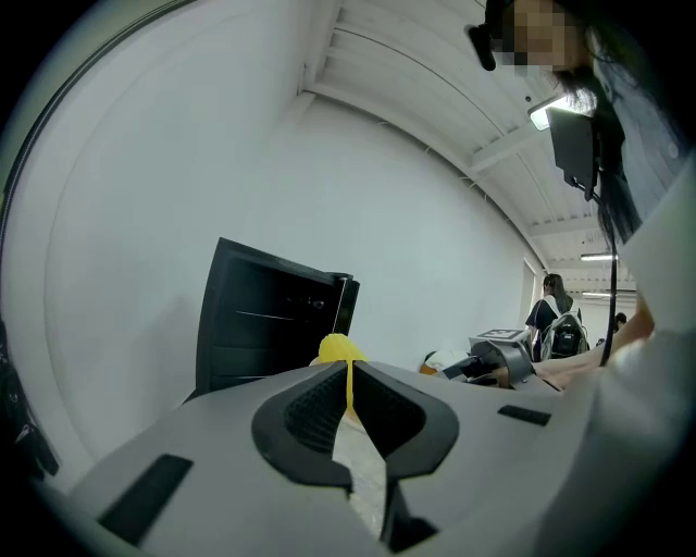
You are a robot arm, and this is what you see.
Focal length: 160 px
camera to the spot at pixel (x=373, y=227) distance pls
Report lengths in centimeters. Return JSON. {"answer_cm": 125.6}
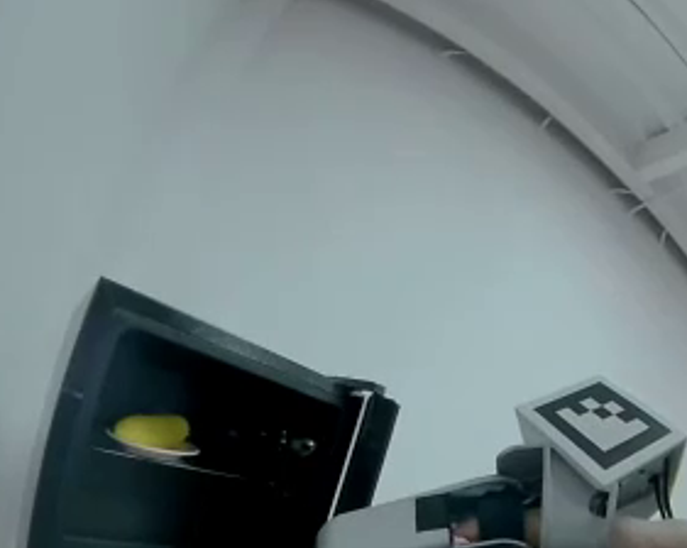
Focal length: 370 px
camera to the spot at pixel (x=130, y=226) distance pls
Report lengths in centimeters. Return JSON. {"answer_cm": 107.1}
